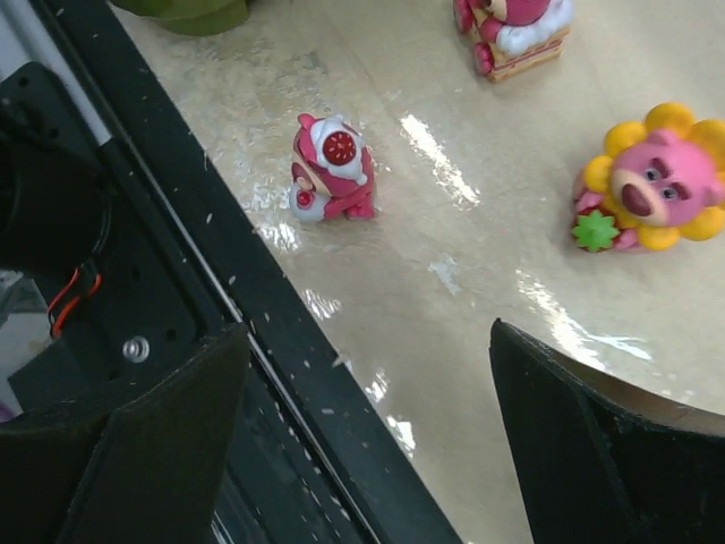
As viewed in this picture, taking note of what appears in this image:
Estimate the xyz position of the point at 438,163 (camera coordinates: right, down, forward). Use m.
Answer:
(0.035, -0.060, 0.231)

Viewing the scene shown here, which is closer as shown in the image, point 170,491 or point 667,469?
point 667,469

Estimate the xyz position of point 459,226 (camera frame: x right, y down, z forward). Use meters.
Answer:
(0.045, -0.027, 0.227)

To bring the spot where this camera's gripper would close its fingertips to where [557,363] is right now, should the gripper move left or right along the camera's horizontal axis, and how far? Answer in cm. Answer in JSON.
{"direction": "right", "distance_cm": 4.5}

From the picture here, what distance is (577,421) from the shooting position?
87mm

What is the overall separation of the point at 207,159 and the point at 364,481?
0.643 ft

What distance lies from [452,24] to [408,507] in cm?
25.2

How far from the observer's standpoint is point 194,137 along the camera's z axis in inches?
10.09

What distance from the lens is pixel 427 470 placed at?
221mm

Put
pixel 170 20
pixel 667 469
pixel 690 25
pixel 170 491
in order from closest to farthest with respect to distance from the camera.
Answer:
pixel 667 469 → pixel 170 491 → pixel 690 25 → pixel 170 20

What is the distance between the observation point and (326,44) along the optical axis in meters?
0.246

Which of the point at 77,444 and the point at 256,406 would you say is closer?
the point at 77,444

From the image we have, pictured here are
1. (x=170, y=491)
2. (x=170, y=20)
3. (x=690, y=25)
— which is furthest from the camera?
(x=170, y=20)

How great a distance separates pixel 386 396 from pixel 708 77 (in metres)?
0.222

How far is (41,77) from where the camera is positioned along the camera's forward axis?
0.262 meters

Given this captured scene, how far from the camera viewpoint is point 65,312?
0.242 m

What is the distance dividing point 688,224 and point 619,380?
118mm

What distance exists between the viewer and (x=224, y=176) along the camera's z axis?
0.249 m

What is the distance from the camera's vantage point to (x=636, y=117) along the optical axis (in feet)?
0.714

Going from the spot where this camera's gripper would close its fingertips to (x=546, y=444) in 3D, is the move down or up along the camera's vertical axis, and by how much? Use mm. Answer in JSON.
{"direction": "down", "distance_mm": 20}

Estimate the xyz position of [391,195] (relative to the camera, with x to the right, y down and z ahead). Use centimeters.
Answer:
(1.0, -4.4, 23.4)

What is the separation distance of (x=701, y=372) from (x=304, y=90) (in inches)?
9.65

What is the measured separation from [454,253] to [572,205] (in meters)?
0.062

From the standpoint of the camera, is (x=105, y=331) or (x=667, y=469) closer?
(x=667, y=469)

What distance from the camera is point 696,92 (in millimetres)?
214

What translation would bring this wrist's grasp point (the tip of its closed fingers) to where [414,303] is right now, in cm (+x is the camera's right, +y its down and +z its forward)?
(2.3, -0.6, 7.9)

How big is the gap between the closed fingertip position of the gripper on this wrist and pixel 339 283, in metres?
0.088
